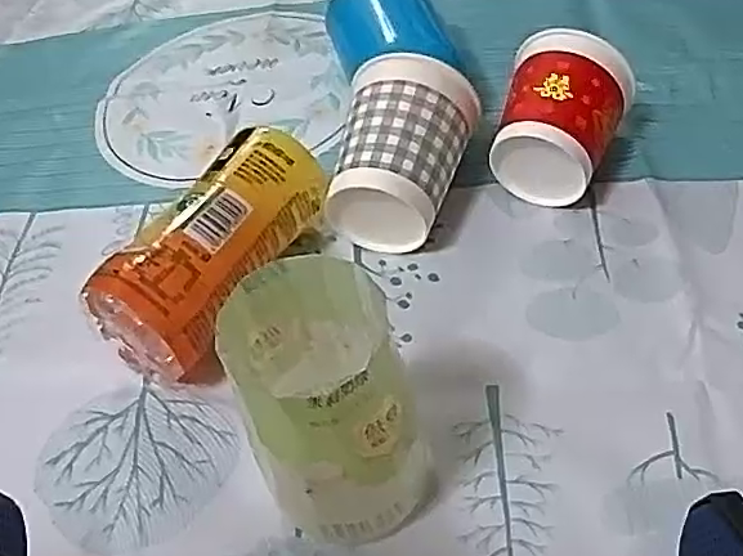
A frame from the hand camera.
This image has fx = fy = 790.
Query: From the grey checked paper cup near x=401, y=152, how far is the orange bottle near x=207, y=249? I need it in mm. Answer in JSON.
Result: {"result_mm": 114}
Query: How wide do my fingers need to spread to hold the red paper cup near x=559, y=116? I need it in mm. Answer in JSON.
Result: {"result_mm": 68}
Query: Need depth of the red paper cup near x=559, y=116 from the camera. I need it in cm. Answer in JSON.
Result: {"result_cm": 42.2}
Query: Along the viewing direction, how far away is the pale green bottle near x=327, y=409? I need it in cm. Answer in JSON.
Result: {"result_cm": 26.2}
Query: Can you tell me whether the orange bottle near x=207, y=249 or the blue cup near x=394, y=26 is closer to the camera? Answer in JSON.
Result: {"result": "orange bottle"}
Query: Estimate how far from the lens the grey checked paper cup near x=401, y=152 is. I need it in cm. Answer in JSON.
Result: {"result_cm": 41.7}
